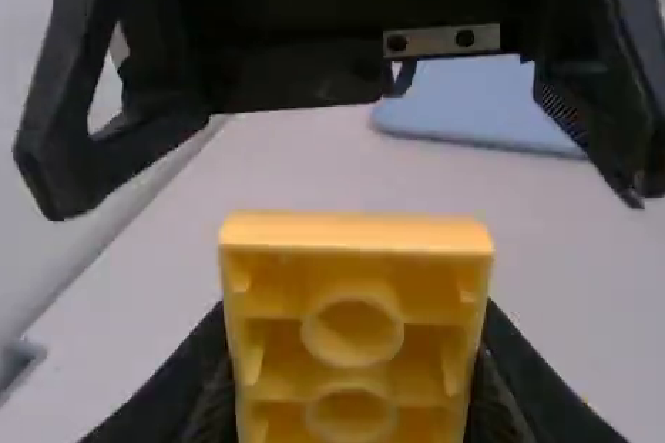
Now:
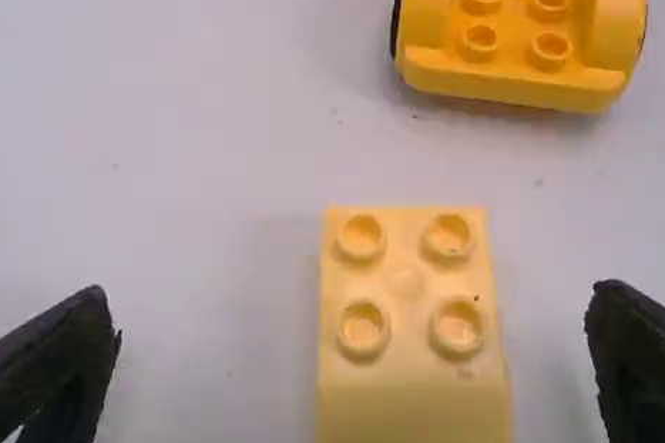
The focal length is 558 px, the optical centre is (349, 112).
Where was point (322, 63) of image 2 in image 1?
out of view
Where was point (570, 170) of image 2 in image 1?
out of view
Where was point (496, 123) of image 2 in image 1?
out of view
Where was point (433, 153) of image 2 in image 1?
out of view
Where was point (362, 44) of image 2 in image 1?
out of view
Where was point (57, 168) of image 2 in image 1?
out of view
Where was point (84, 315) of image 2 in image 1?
on the gripper
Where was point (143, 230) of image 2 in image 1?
out of view
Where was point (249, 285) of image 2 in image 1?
out of view
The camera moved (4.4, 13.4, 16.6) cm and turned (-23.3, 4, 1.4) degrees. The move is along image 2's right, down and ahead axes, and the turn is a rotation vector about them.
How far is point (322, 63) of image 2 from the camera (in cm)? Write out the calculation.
Match in image 1: out of view, so can't triangulate
Estimated depth ≈ 15.7 cm
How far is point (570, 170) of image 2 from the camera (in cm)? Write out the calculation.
Match in image 1: out of view, so can't triangulate
Estimated depth ≈ 13.5 cm
